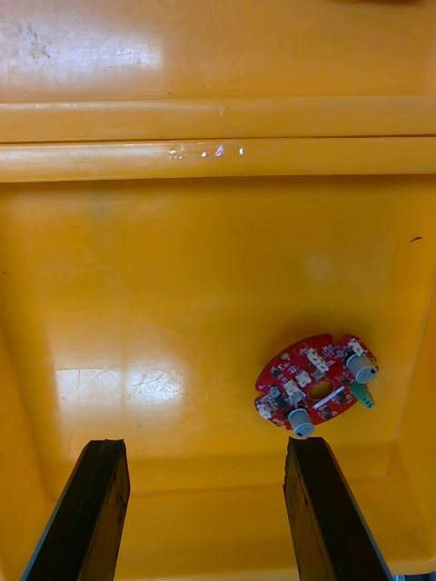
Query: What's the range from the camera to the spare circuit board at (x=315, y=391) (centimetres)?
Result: 20.7 cm
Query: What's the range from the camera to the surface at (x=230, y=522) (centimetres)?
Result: 27.8 cm
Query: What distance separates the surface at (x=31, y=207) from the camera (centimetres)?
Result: 21.3 cm
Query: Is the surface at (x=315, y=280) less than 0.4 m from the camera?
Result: yes
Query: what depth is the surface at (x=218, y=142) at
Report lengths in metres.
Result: 0.148 m
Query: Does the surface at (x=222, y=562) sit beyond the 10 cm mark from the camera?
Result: yes
